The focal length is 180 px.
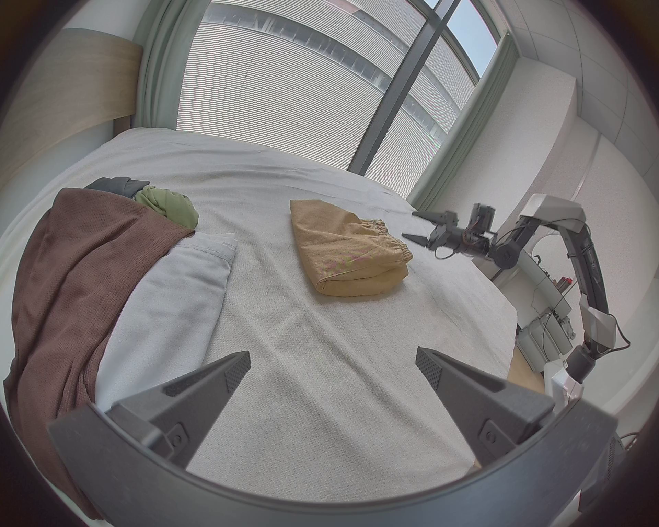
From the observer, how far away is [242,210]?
1.123 ft

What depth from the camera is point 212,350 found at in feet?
0.51

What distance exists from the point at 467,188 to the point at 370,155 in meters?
1.19

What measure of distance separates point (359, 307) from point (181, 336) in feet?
0.82

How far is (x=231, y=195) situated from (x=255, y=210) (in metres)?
0.08

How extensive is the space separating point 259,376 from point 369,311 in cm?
19.9

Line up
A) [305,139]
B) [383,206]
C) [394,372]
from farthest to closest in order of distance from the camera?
1. [305,139]
2. [383,206]
3. [394,372]

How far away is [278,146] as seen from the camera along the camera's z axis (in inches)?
42.36

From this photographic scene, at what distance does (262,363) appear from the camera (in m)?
0.17

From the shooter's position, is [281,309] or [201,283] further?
[281,309]

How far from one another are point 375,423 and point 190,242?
31.9cm

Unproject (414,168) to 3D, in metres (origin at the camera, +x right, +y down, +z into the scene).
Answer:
(0.834, -0.937, 1.522)

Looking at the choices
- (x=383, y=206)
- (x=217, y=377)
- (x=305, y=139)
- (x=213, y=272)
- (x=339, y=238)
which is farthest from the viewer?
(x=305, y=139)

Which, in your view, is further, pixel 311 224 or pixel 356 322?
pixel 311 224

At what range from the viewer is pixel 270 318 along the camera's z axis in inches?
8.40

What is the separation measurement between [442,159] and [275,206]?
184.0 centimetres

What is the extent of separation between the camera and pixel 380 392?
190 mm

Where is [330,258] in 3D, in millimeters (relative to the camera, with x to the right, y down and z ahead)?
(2, -10, 288)

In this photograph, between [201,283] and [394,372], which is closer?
[201,283]

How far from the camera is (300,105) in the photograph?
3.047 feet

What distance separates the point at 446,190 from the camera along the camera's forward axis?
1717 mm

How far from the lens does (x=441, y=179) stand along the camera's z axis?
160.1 centimetres

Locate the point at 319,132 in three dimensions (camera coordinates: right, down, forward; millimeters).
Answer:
(-72, -962, 1115)
